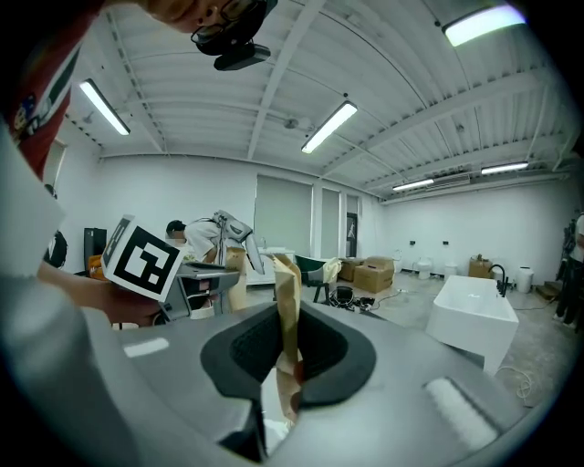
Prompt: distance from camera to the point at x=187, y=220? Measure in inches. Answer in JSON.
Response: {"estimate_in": 93.7}

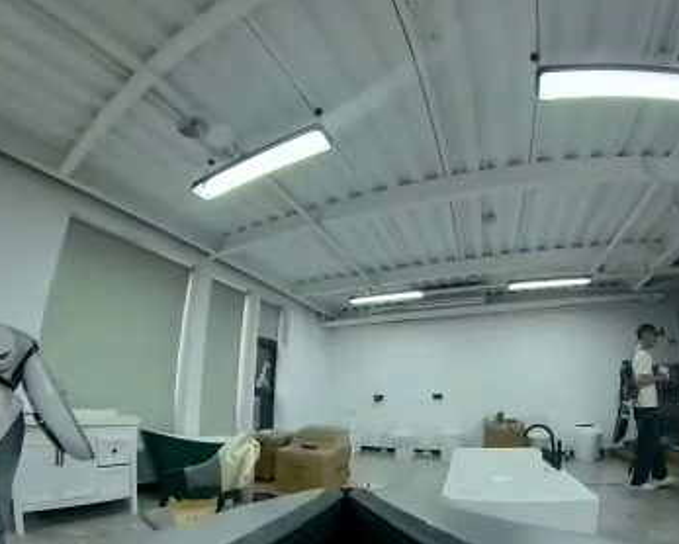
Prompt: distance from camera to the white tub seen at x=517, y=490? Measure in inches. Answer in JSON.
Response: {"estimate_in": 44.3}

